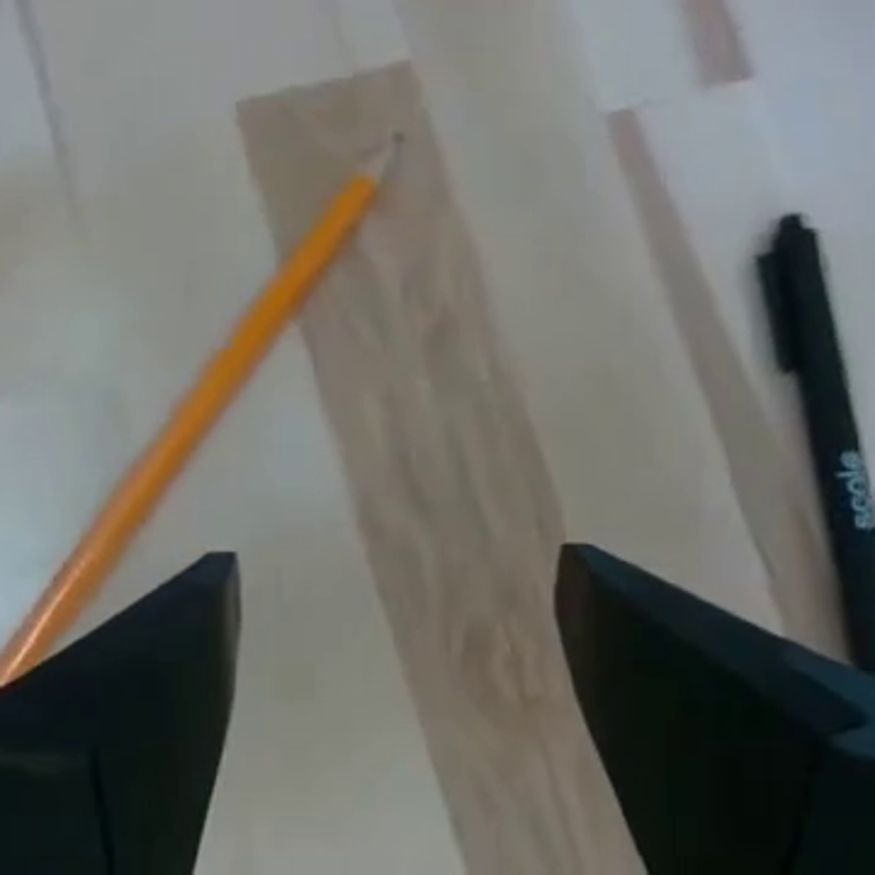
In the gripper's forward direction, the gap from the tips to the orange pencil at x=132, y=501 measures 0.06 meters.
Horizontally, the orange pencil at x=132, y=501 is offset from the gripper to the left.
